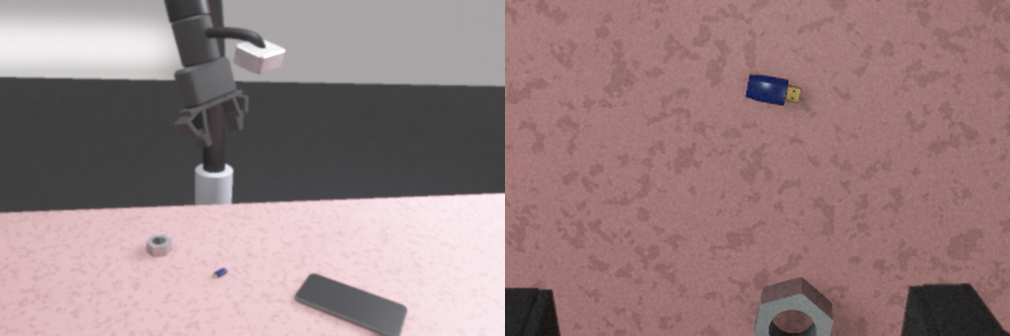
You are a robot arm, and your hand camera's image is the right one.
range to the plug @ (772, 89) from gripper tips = 22.7 centimetres
